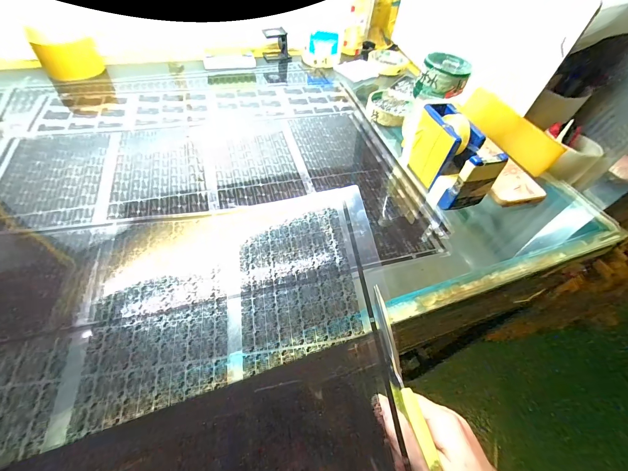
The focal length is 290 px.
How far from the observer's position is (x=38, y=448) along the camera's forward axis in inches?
7.66

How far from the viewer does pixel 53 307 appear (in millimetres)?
245

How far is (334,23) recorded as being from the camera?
0.641m

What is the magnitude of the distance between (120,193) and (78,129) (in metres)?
0.160

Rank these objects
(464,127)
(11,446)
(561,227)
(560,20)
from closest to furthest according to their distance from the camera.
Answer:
(11,446), (464,127), (560,20), (561,227)

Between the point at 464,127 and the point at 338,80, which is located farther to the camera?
the point at 338,80

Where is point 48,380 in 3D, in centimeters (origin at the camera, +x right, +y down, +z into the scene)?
(-19.6, 10.7, 21.5)

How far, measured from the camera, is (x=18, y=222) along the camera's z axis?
0.986 ft

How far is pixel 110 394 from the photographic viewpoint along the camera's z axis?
0.217 meters

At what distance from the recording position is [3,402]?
204mm

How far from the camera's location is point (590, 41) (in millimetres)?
432

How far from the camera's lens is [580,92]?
476mm

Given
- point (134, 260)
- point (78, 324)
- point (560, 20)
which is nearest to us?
point (78, 324)

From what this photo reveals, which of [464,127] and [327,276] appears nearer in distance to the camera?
[327,276]

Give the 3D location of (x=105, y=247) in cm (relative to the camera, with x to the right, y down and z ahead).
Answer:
(-20.4, 1.2, 28.5)

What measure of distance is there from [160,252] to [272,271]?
0.110 m

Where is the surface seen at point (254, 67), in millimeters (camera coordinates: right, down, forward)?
(-120, -340, 592)

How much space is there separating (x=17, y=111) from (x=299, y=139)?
41.4cm

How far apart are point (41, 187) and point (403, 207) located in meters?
0.426

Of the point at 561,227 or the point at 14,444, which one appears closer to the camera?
the point at 14,444

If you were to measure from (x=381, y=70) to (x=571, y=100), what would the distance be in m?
0.342

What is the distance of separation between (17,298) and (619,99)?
79.9 cm

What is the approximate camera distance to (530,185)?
0.402 metres
